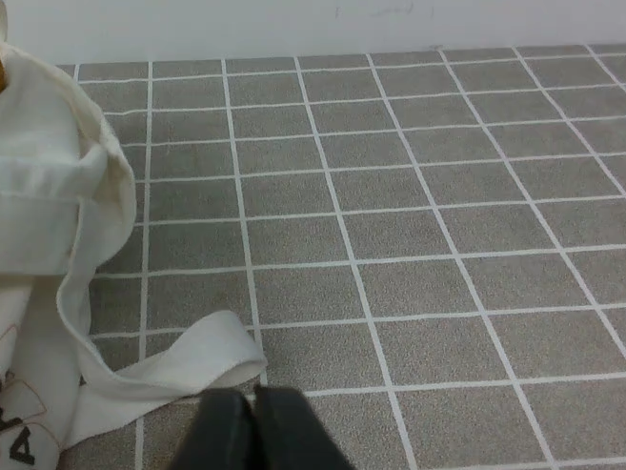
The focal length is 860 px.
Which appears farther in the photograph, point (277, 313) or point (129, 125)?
point (129, 125)

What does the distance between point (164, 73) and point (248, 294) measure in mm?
235

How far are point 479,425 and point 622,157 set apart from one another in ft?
0.830

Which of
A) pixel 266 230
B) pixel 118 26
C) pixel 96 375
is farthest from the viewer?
pixel 118 26

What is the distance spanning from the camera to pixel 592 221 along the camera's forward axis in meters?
0.502

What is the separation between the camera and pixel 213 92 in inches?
22.98

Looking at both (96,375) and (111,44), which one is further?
(111,44)

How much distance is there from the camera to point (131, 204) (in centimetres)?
37.4

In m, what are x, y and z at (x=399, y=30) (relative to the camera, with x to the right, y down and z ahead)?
(0.064, -0.151, 0.652)

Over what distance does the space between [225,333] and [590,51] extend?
429 mm

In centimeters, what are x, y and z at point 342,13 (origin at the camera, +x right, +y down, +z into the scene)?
(2.1, -16.1, 63.3)

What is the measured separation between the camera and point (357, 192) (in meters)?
0.507

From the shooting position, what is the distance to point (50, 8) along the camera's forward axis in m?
0.588

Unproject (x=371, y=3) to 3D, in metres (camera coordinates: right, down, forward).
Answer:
(0.041, -0.167, 0.631)

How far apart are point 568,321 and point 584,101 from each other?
233 mm

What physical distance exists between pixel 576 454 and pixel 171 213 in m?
0.235

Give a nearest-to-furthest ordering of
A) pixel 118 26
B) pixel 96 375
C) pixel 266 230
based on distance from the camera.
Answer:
pixel 96 375
pixel 266 230
pixel 118 26

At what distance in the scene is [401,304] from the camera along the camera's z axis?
17.05 inches

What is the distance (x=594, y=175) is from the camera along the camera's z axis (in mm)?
541

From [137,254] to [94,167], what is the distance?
134mm

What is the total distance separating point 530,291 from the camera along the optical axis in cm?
44.9

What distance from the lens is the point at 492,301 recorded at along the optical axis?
44.0cm

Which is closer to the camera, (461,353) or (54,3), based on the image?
(461,353)
